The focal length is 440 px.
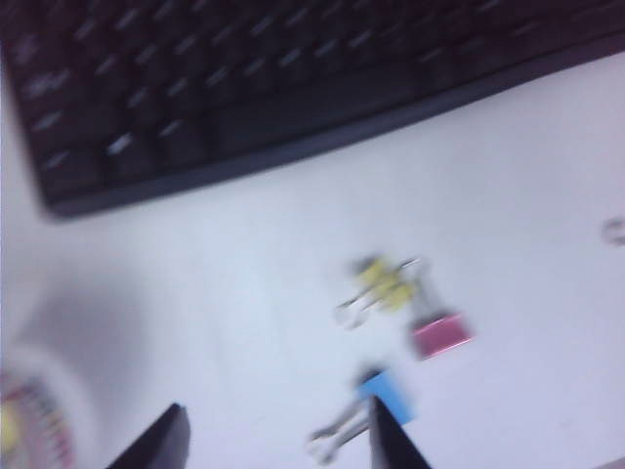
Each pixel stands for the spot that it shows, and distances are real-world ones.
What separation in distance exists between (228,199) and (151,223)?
0.04m

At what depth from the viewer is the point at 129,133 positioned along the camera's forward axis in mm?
200

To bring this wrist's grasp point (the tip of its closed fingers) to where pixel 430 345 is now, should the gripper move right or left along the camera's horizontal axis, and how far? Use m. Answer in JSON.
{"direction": "right", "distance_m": 0.062}

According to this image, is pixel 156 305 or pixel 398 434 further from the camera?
pixel 156 305

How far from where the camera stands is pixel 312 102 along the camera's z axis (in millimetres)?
216

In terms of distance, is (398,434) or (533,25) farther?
(533,25)

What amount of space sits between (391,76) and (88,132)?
0.14 meters

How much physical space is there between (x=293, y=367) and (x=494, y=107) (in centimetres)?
17.9

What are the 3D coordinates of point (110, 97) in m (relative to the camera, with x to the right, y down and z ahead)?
(-0.094, -0.062, 0.201)

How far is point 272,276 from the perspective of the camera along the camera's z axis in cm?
21.7

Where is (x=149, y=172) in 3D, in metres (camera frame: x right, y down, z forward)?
(-0.077, -0.029, 0.201)

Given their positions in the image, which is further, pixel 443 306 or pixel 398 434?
pixel 443 306

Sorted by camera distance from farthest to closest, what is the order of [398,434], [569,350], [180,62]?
[569,350] → [180,62] → [398,434]

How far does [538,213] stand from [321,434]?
16.1cm

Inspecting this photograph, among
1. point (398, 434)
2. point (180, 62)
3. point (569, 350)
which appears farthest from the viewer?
point (569, 350)

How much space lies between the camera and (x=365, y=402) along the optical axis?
8.23 inches

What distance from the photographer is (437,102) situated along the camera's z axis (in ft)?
0.76

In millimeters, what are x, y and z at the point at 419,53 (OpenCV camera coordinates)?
(50, -93, 226)

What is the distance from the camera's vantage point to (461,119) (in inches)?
9.74

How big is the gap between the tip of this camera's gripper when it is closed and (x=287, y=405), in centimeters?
11.8

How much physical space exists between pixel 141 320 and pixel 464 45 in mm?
210

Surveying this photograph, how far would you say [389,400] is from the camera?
20.7 centimetres

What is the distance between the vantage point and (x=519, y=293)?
231 millimetres

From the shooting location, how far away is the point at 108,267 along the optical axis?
0.686ft

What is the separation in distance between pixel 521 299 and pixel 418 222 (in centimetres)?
6.6

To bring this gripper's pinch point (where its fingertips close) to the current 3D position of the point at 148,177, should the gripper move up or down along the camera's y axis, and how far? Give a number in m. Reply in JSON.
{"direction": "up", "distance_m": 0.064}

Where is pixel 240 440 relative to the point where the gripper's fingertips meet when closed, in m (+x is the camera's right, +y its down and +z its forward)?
(-0.027, 0.054, 0.106)
